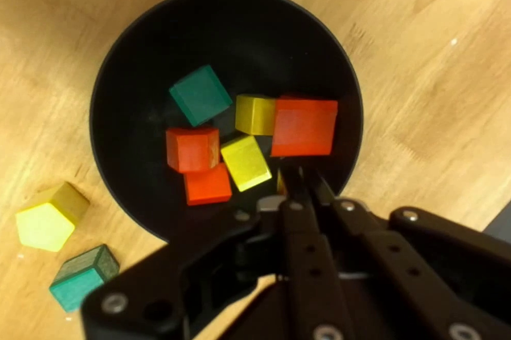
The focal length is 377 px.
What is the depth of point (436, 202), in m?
0.339
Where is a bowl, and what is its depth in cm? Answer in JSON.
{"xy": [138, 70], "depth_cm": 25.1}
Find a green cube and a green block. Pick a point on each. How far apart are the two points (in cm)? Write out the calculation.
Green cube: at (200, 97), depth: about 26.1 cm
Green block: at (84, 278), depth: about 28.8 cm
Difference across the image: about 16.2 cm
Depth difference = 28.8 - 26.1 = 2.7 cm
Straight-line distance = sqrt(difference across the image^2 + depth difference^2) = sqrt(16.2^2 + 2.7^2) = 16.4 cm
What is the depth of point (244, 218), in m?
0.117
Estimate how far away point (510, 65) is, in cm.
30.6
